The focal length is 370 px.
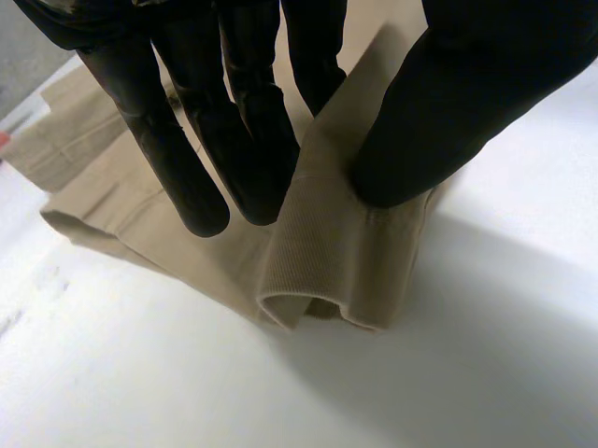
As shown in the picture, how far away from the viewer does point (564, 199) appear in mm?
124

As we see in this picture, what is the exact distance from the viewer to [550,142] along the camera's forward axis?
135mm

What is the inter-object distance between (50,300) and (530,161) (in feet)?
0.848

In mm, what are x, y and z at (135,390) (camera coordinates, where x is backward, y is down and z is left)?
(-149, 67, 68)

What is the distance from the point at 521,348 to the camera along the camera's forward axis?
4.27 inches

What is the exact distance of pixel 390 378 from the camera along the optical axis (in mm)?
112

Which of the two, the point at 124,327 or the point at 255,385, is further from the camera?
the point at 124,327

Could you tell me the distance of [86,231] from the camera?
0.239 m

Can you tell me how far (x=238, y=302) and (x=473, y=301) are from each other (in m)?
0.089

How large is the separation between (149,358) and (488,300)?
13.4 cm

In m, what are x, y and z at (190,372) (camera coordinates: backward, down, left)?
(-0.142, 0.057, 0.043)

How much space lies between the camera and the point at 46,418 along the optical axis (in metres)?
0.163

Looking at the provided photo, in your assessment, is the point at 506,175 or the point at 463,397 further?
the point at 506,175

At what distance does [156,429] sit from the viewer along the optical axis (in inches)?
5.29

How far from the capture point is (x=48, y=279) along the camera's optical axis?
234 mm

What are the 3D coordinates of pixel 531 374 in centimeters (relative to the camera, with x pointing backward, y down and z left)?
(-10.4, 4.3, -6.6)

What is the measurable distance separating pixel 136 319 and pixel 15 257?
0.569 ft

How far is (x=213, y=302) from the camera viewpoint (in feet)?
0.515

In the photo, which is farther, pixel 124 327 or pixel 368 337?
pixel 124 327

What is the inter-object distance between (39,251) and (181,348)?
0.182m

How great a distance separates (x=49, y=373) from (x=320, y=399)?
14.6cm

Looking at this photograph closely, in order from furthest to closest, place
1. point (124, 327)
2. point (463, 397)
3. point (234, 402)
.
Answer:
point (124, 327) > point (234, 402) > point (463, 397)

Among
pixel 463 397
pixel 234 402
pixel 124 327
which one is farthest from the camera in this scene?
pixel 124 327
